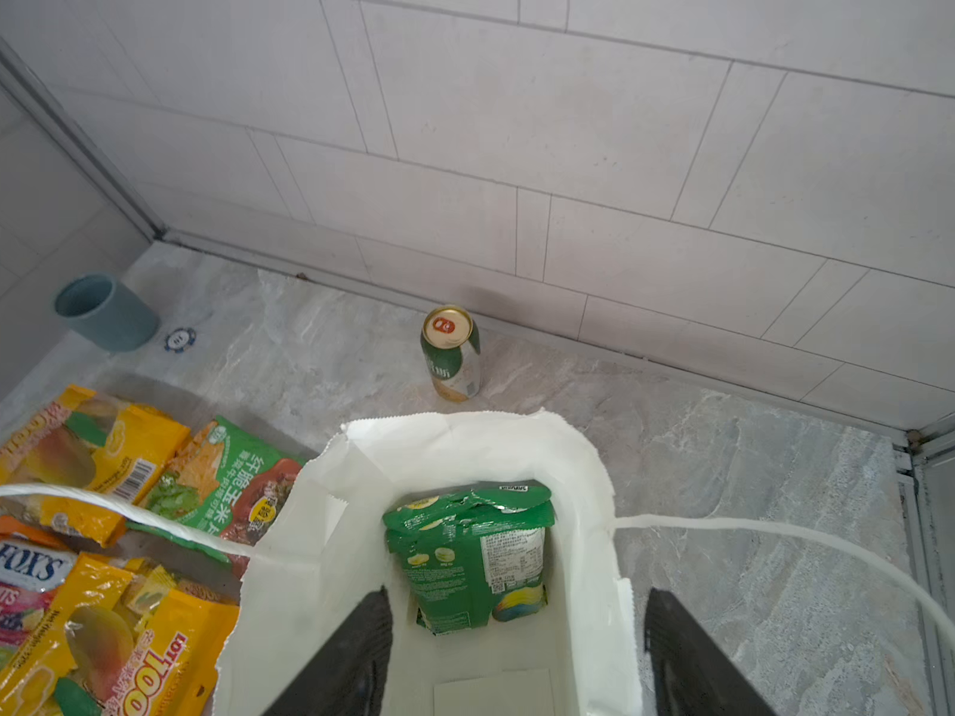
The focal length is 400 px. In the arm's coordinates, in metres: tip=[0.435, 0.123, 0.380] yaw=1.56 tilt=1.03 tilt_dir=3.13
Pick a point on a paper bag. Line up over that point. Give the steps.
Paper bag: pixel (323, 560)
Going straight down, the gripper lands at: (512, 648)
Error right in the picture ≈ -0.108 m
Error up in the picture ≈ 0.039 m
Picture right, in the arm's axes = (cos(yaw), sin(yaw)) = (cos(1.56), sin(1.56)) = (0.011, 1.000)
Picture up, in the arm's axes = (-sin(yaw), cos(yaw)) = (-1.000, 0.011)
Move = error right * picture right + error up * picture up = -0.108 * (0.011, 1.000) + 0.039 * (-1.000, 0.011) = (-0.040, -0.108) m
New position = tip + move = (0.435, 0.123) + (-0.040, -0.108) = (0.395, 0.015) m
Length of the move = sqrt((-0.040)^2 + (-0.108)^2) = 0.115 m
Already lined up (within 0.02 m)? 0.115 >= 0.02, so no
